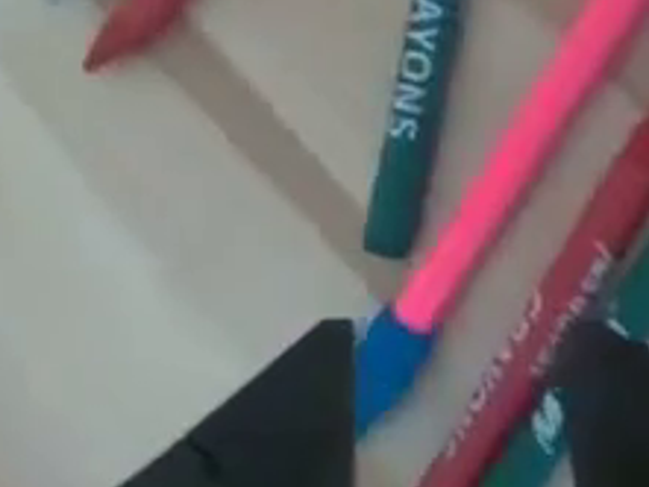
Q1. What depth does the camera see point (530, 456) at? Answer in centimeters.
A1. It's about 14.6 cm away.

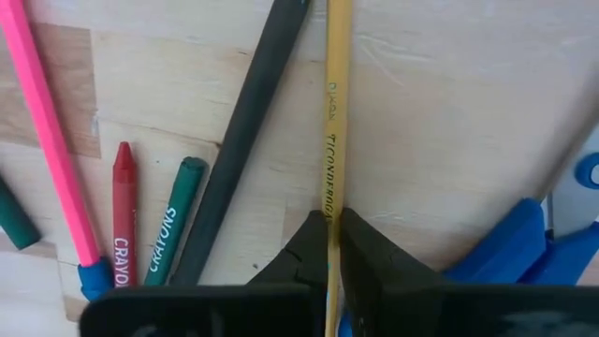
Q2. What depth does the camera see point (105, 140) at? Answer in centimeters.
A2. It's about 11.3 cm away.

